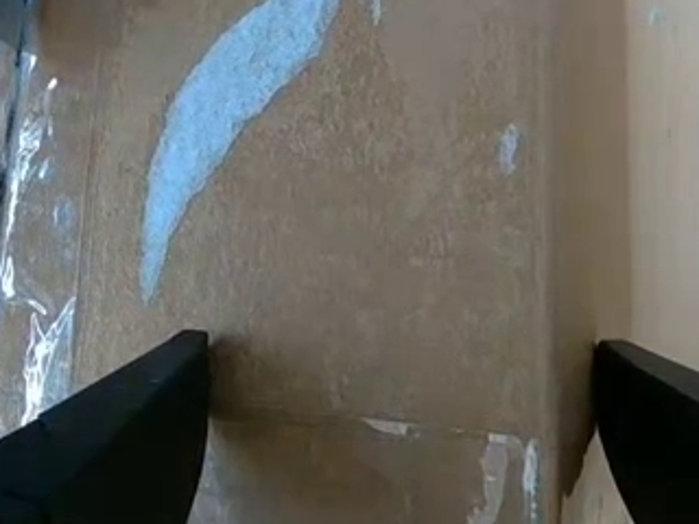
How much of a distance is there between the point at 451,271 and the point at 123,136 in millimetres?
66

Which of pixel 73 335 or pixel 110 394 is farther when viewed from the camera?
pixel 73 335

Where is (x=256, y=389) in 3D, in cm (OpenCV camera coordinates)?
(-1.4, 1.9, 10.5)

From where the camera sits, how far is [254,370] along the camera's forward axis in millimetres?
106

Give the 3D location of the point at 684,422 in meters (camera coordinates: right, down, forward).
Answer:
(0.038, 0.018, 0.081)

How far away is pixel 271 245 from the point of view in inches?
4.24

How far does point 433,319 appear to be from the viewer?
0.095 meters

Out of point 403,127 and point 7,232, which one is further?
point 7,232

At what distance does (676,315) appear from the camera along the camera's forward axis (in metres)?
0.164

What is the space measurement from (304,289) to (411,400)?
0.023 meters

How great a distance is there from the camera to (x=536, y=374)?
0.286ft

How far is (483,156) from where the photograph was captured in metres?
0.095

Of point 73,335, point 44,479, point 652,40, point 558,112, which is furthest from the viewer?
point 652,40

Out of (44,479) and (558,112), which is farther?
(558,112)

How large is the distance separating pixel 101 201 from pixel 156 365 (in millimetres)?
45

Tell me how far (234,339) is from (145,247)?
2.4 centimetres

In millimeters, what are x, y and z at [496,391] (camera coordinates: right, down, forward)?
(18, 16, 90)

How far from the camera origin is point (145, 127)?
0.122 metres

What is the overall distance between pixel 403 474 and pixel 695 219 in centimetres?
10.9

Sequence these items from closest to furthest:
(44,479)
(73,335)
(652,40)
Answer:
(44,479)
(73,335)
(652,40)

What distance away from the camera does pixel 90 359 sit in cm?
12.1

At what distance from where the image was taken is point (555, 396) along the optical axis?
8.7cm

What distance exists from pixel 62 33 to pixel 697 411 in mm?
125
